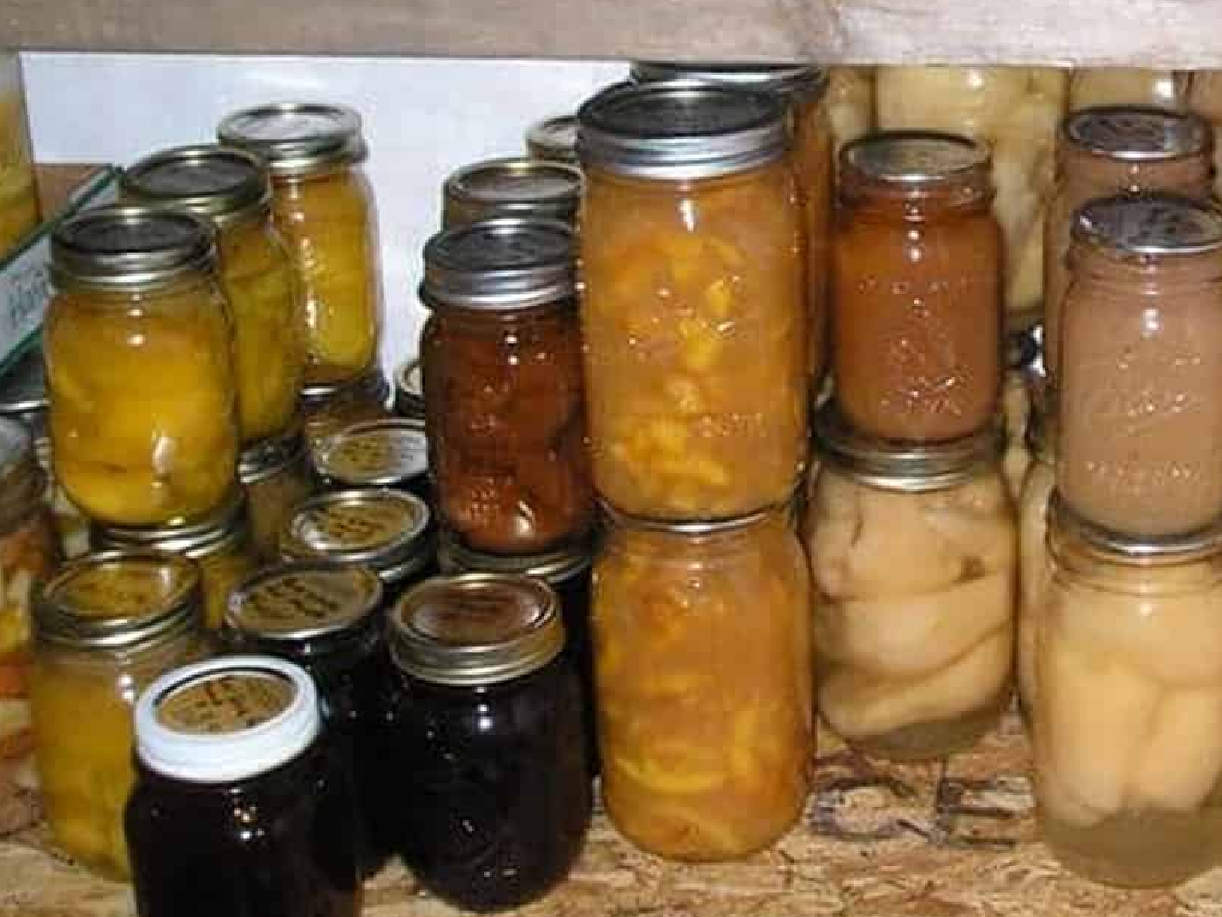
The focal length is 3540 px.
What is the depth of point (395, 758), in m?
1.376
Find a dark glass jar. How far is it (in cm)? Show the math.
Pixel: (488, 740)
Edge pixels: (474, 573), (501, 908)
Size in pixels = √((501 - 474)² + (908 - 573)²) = 336 px
Actual size ≈ 13.1 cm
Depth = focal length · actual size / size in pixels = 3540 · 13.1 / 336 = 138.0 cm
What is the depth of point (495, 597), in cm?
138.6
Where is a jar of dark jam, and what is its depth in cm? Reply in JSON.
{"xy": [242, 831], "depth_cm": 130.4}
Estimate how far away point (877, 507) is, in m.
1.438
